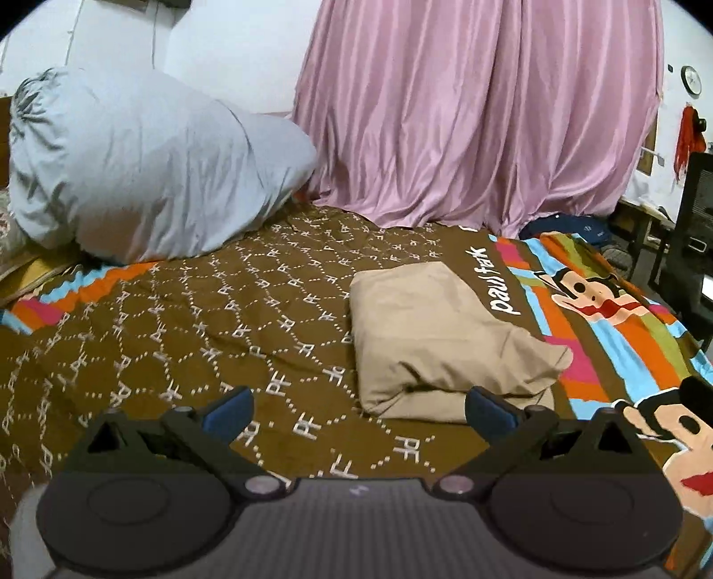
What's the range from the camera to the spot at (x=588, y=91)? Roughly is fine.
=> 40 inches
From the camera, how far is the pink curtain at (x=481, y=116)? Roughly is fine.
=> 44 inches
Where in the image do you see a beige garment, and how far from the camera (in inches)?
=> (x=436, y=339), 15 inches
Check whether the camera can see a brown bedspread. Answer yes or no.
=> yes
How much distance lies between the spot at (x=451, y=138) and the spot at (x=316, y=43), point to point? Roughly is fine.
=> 28 inches
